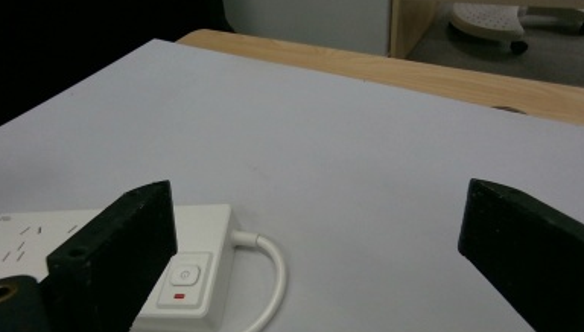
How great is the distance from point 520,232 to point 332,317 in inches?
5.84

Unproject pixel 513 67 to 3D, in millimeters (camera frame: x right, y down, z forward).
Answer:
(894, -396, 1344)

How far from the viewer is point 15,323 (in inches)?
1.92

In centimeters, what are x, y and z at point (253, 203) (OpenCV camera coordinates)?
(-3.2, 3.1, 27.6)

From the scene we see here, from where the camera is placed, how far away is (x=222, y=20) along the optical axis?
4.425ft

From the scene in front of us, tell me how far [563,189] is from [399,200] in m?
0.12

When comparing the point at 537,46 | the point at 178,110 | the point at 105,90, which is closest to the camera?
the point at 178,110

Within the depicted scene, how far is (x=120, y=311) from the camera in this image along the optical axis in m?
0.07

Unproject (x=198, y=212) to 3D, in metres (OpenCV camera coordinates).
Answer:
(-0.070, 0.035, 0.245)

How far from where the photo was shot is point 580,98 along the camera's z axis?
33.6 cm

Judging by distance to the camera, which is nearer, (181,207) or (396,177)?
(181,207)

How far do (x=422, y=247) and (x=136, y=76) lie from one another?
45.2 centimetres

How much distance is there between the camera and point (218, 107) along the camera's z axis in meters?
0.39

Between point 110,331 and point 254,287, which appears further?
point 254,287

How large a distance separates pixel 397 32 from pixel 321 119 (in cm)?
118.1

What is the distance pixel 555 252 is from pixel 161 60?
546 mm

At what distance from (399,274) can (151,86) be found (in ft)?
1.32

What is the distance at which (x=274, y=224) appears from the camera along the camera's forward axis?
0.26 m

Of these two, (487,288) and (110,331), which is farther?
(487,288)

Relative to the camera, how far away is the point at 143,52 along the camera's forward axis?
54.8cm

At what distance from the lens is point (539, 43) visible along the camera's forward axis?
144.5 cm

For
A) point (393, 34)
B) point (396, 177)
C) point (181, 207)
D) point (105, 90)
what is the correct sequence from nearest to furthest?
point (181, 207) < point (396, 177) < point (105, 90) < point (393, 34)

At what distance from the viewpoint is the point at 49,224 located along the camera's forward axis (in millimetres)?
259
